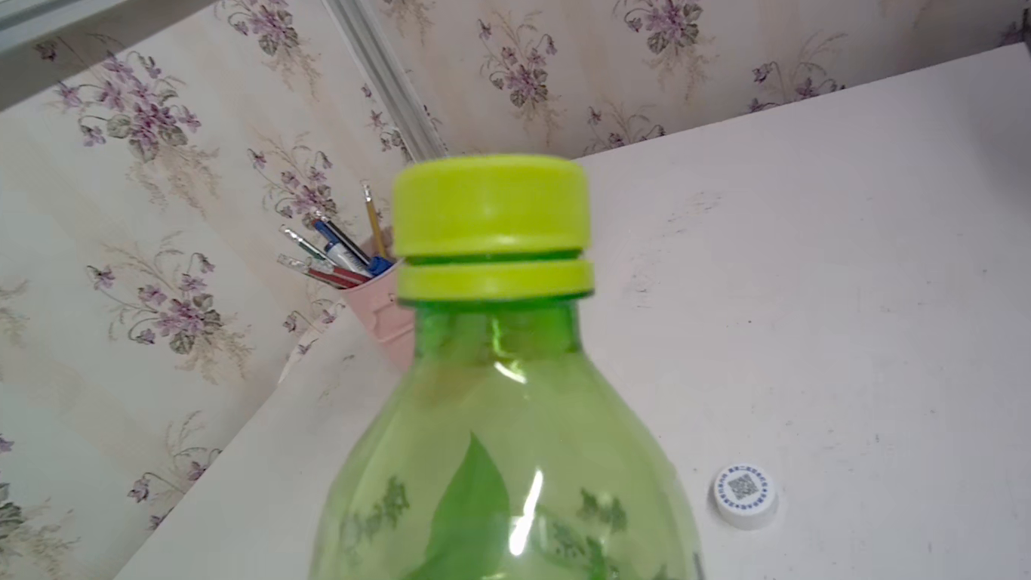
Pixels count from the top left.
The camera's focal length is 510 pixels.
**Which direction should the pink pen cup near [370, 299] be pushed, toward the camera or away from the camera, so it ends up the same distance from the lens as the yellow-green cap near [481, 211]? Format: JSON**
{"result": "toward the camera"}

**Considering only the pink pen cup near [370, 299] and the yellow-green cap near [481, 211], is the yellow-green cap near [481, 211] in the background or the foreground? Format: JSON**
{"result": "the foreground"}

